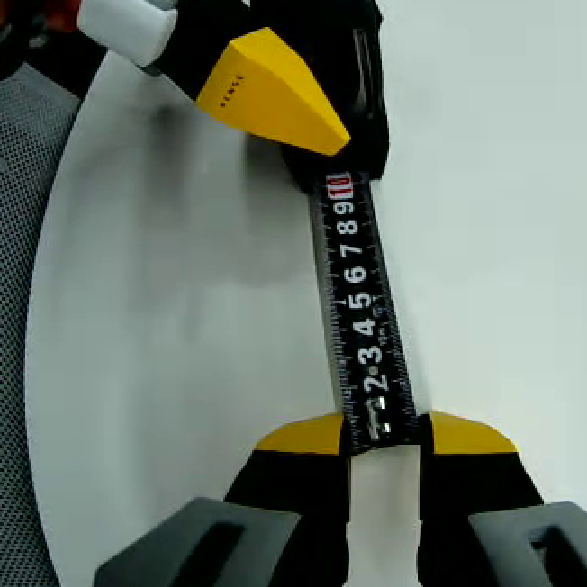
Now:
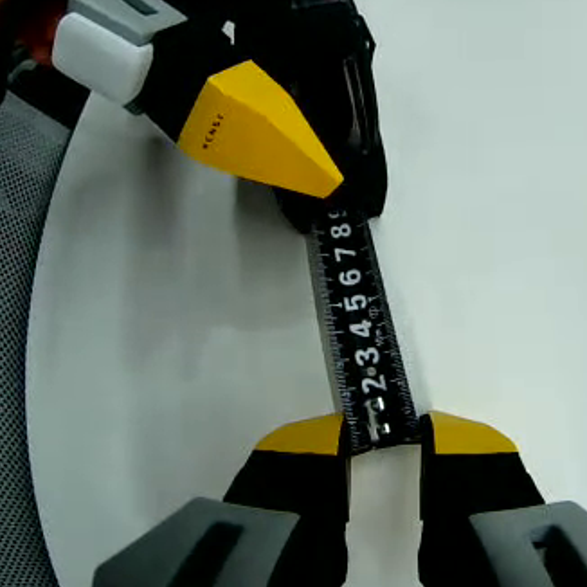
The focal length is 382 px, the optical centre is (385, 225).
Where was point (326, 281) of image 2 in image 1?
[330, 236]
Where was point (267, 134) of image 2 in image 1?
[279, 90]
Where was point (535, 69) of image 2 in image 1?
[539, 50]
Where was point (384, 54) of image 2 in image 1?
[389, 33]
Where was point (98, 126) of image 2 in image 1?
[106, 99]
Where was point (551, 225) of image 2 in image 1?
[550, 196]
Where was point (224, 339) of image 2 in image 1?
[226, 295]
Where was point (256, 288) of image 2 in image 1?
[260, 247]
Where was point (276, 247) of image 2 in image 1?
[281, 208]
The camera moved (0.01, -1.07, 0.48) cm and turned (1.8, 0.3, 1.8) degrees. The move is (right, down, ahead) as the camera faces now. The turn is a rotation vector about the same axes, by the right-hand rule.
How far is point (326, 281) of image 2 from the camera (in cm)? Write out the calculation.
Match in image 1: (330, 236)
Lens distortion: small
With the camera's turn undone = (330, 236) rotated by (-1.8, -0.3, -1.8) degrees = (328, 250)
Parallax in y = 250 - 281 = -31 px
Pixels from centre = 250 - 225 = 25 px
Depth = (focal length * move down - pixels from centre * move ahead) / parallax = (382 * (-1.07) - 25 * 0.48) / (-31) = (-408.74 - 12) / (-31) = -420.74 / (-31) = 13.6 cm
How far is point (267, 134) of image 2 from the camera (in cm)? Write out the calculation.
Match in image 1: (279, 90)
Lens distortion: too large to triangulate
Depth ~ 11.1 cm
